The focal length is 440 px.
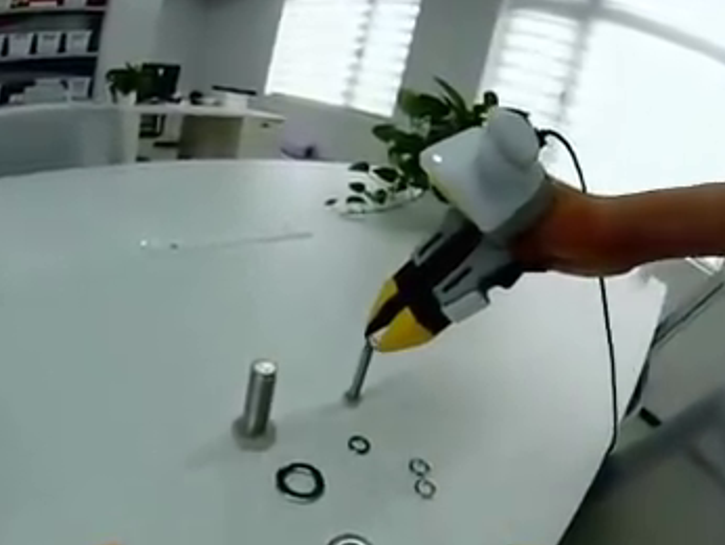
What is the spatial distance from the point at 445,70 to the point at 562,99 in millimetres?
846

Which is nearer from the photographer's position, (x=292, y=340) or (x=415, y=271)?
(x=415, y=271)

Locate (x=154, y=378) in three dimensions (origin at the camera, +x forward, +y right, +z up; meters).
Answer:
(0.342, -0.178, -0.087)

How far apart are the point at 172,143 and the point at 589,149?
10.202ft

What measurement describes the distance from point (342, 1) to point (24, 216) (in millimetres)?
3707

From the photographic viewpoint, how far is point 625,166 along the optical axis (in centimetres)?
220.6

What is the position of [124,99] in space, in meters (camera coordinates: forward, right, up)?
(2.637, -1.579, 1.297)

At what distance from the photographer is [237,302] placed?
1.648 feet

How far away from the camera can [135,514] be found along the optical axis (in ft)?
0.724

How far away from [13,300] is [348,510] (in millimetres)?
419

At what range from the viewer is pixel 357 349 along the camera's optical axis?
478 mm

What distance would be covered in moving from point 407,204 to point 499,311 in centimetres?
51.0

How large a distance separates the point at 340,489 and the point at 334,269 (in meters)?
0.414

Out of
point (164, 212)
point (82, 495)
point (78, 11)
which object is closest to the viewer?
point (82, 495)

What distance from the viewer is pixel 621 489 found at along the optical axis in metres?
0.379

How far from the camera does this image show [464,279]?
31.8 centimetres

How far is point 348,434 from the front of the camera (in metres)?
0.349

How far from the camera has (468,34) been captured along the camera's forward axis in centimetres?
269.6

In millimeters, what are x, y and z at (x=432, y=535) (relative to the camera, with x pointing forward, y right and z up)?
(273, 56, -183)

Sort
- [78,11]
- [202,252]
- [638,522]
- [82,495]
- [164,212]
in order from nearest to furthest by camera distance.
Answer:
[82,495] → [638,522] → [202,252] → [164,212] → [78,11]

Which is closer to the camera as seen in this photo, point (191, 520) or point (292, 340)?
point (191, 520)

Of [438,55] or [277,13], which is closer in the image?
[438,55]

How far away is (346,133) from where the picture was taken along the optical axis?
3.538 meters
